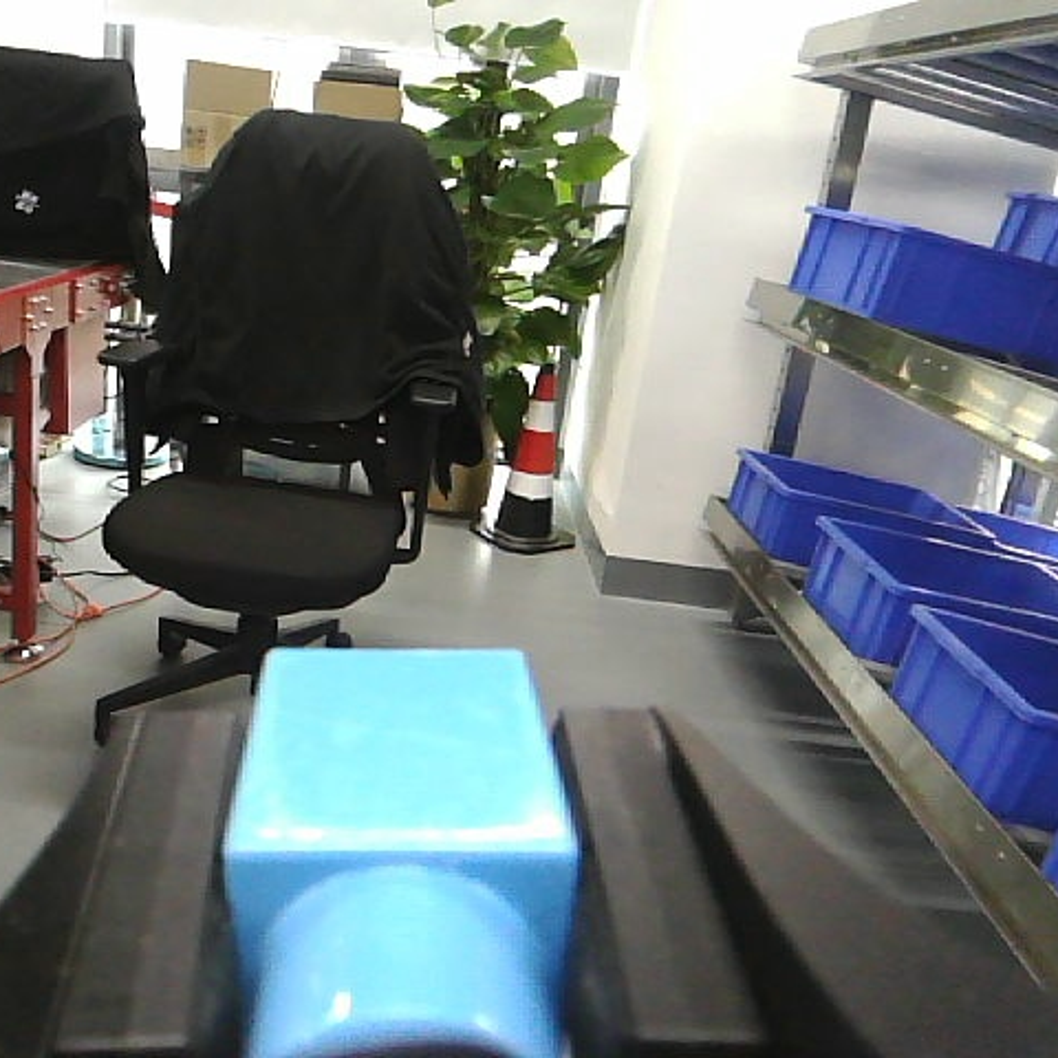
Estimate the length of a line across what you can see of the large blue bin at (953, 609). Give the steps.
Actual size ~ 46.1 cm
Opposite edges: (808, 581), (1046, 627)
Size in the image = sqrt((1046 - 808)**2 + (627 - 581)**2) = 242 px
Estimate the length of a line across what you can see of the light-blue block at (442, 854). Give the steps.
Actual size ~ 2.8 cm
Opposite edges: (223, 854), (576, 854)
Size in the image = 576 - 223 = 353 px
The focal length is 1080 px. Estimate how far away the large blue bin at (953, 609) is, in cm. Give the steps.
Depth = focal length * actual size / size in the image = 1080 * 46.1 / 242 = 205.7 cm
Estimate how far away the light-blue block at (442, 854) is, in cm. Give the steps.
Depth = focal length * actual size / size in the image = 1080 * 2.8 / 353 = 8.6 cm
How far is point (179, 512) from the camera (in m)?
1.940
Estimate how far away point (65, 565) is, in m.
2.646
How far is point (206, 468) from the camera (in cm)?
220.0
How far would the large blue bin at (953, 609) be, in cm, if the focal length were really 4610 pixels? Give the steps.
Depth = focal length * actual size / size in the image = 4610 * 46.1 / 242 = 878.2 cm
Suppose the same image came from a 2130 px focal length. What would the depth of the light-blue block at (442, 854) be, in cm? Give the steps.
Depth = focal length * actual size / size in the image = 2130 * 2.8 / 353 = 16.9 cm
